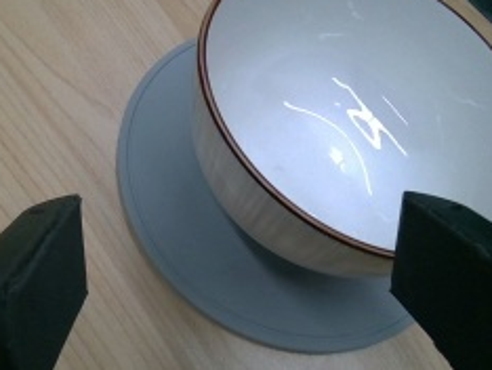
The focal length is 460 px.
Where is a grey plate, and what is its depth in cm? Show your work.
Position in the image: (179, 221)
Edge pixels: (129, 101), (333, 352)
Span in the image = √((333 − 129)² + (352 − 101)²) = 323 px
Physical span ≈ 13.1 cm
Distance from the camera = focal length × physical span / span in the image = 460 × 13.1 / 323 = 18.7 cm
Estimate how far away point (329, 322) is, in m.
0.176
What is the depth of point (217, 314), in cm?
16.9
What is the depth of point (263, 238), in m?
0.140
